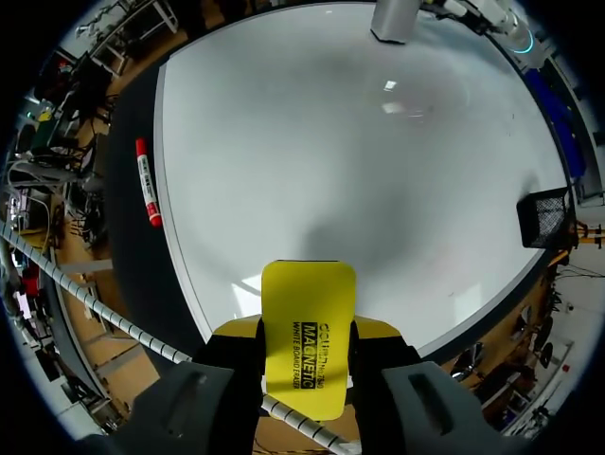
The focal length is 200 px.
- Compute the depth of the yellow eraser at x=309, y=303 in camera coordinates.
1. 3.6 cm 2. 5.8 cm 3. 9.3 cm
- 3
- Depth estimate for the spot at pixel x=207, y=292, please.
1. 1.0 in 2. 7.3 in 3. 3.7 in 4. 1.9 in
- 2
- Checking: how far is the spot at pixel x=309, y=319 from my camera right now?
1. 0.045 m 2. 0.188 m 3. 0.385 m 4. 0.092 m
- 4
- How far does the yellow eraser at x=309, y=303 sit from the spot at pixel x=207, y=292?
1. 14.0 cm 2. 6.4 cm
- 1
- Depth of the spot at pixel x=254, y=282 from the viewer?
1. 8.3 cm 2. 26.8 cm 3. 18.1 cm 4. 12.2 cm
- 3
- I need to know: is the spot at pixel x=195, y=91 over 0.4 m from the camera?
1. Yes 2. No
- 2
